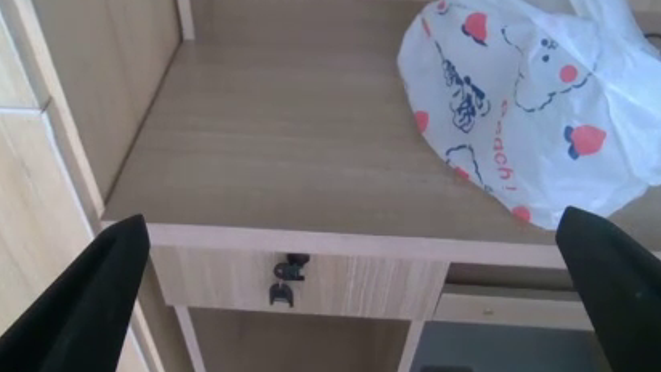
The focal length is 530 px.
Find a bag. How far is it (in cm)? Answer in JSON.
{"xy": [543, 84], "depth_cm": 36.5}
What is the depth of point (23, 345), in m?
0.09
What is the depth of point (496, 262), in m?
0.46
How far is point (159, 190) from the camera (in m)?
0.48
